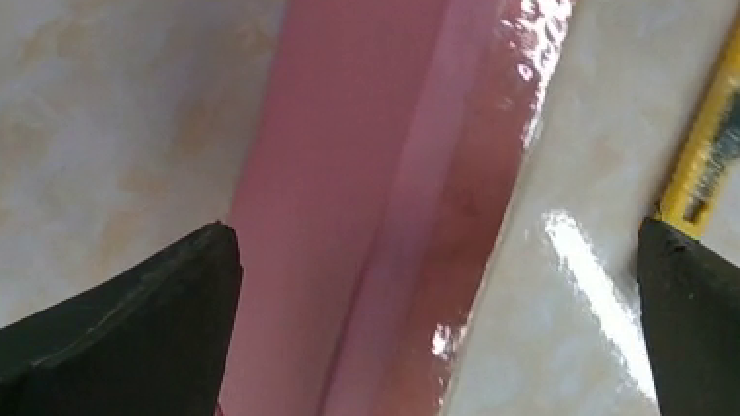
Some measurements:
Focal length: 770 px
Along the gripper's pointing direction, would the box located at (x=426, y=24) lie beyond a 5 centimeters advance? no
From the jaws, how far left or right is the box located at (x=426, y=24)? I need it in centimetres. Reply in plain English. I'd say 0.2 centimeters left.
